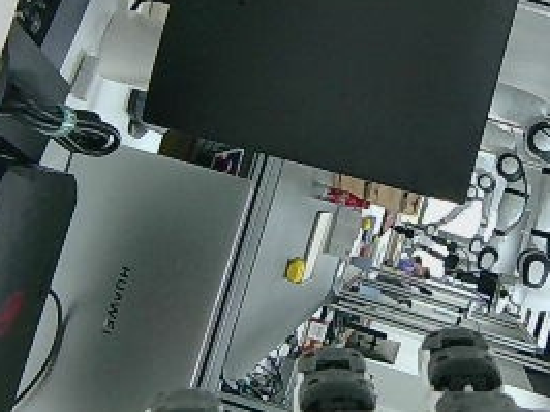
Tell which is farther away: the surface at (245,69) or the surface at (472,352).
the surface at (245,69)
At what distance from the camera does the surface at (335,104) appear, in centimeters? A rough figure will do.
86 centimetres
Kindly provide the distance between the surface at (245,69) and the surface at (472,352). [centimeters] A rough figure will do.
66 centimetres
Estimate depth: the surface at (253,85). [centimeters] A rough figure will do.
89 centimetres
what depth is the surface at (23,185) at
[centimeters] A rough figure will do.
85 centimetres
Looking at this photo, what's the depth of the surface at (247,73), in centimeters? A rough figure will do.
89 centimetres
